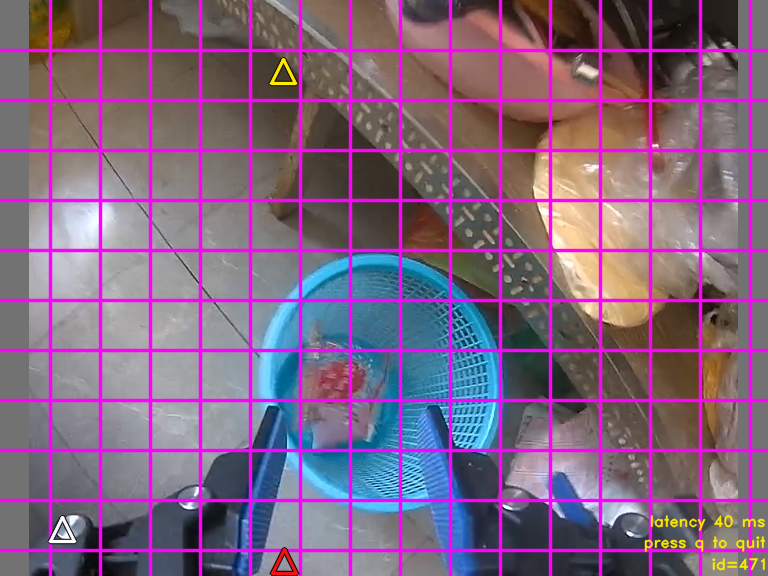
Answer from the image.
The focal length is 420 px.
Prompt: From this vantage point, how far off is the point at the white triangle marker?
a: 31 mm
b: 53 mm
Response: b

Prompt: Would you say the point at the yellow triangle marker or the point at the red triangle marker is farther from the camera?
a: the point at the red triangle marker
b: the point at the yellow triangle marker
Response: b

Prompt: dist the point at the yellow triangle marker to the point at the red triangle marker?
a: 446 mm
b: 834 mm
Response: b

